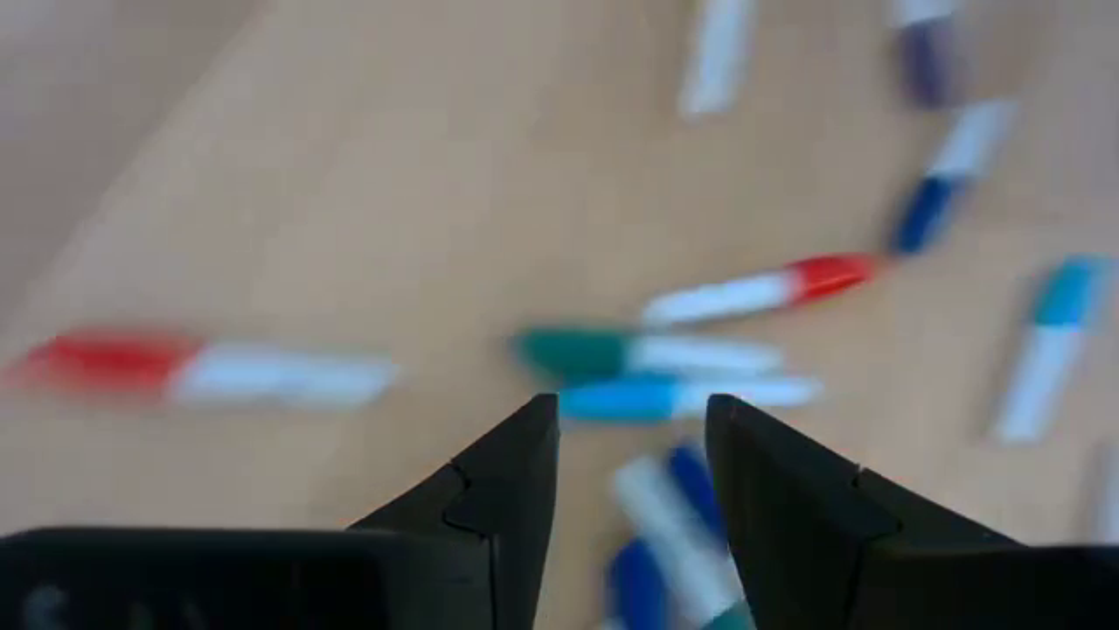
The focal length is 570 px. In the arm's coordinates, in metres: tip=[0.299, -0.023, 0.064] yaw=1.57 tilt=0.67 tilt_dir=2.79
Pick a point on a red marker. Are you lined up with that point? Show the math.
Red marker: pixel (817, 277)
Spot straight below the gripper: (536, 441)
Offset right in the picture ~ 0.099 m
Offset up in the picture ~ 0.058 m
Picture right, in the arm's axes = (cos(yaw), sin(yaw)) = (cos(1.57), sin(1.57)) = (0.001, 1.000)
Picture up, in the arm's axes = (-sin(yaw), cos(yaw)) = (-1.000, 0.001)
Move = offset right * picture right + offset up * picture up = 0.099 * (0.001, 1.000) + 0.058 * (-1.000, 0.001) = (-0.058, 0.099) m
New position = tip + move = (0.299, -0.023) + (-0.058, 0.099) = (0.241, 0.076) m
Length of the move = sqrt((-0.058)**2 + 0.099**2) = 0.115 m
Lined up (within 0.02 m)? 0.115 >= 0.02, so no
